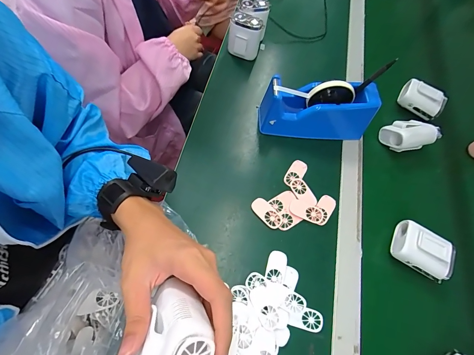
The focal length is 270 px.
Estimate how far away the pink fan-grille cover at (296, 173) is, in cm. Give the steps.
Opposite edges: (302, 161), (288, 186)
Physical size ≈ 5.1 cm
Size in the image = √((302 - 288)² + (186 - 161)²) = 29 px
Distance from the camera = focal length · physical size / size in the image = 270 · 5.1 / 29 = 47.5 cm
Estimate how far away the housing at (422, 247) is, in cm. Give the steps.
Opposite edges: (393, 233), (453, 268)
Physical size ≈ 11.0 cm
Size in the image = √((453 - 393)² + (268 - 233)²) = 69 px
Distance from the camera = focal length · physical size / size in the image = 270 · 11.0 / 69 = 43.0 cm
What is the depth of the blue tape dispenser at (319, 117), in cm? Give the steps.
Opposite edges: (260, 102), (377, 112)
Physical size ≈ 21.7 cm
Size in the image = √((377 - 260)² + (112 - 102)²) = 117 px
Distance from the camera = focal length · physical size / size in the image = 270 · 21.7 / 117 = 50.1 cm
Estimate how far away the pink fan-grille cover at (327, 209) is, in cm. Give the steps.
Opposite edges: (332, 197), (318, 224)
Physical size ≈ 5.2 cm
Size in the image = √((332 - 318)² + (224 - 197)²) = 30 px
Distance from the camera = focal length · physical size / size in the image = 270 · 5.2 / 30 = 46.8 cm
